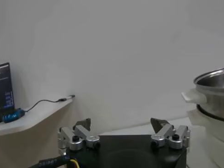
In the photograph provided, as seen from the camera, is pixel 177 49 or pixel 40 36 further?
pixel 40 36

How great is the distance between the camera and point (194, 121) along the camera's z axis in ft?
1.219

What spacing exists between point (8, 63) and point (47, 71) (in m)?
0.210

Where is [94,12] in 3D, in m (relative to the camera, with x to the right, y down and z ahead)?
(-0.081, -0.323, 0.692)

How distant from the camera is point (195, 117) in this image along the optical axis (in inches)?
14.85

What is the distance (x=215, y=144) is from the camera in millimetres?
354

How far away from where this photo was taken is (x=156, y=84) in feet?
2.279

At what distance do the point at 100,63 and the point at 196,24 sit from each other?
44.7 centimetres

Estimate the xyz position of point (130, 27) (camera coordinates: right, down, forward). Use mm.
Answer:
(82, -251, 677)

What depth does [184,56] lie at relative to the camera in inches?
25.97

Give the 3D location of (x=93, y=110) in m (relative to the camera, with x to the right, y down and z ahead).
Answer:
(-0.094, 0.133, 0.755)

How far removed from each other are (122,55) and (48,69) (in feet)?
1.245

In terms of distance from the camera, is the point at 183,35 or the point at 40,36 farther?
the point at 40,36

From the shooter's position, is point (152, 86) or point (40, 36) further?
point (40, 36)

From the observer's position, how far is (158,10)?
64.8 cm

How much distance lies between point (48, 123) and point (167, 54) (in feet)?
2.243

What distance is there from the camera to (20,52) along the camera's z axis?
2.555 feet

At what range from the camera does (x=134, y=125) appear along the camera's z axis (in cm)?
73.4

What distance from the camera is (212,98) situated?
1.045 ft

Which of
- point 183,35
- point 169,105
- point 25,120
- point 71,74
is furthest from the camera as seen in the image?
point 71,74

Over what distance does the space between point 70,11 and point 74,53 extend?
196mm

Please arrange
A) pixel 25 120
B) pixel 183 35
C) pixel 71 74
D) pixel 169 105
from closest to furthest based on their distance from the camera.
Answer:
pixel 25 120, pixel 183 35, pixel 169 105, pixel 71 74

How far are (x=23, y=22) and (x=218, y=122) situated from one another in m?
0.888
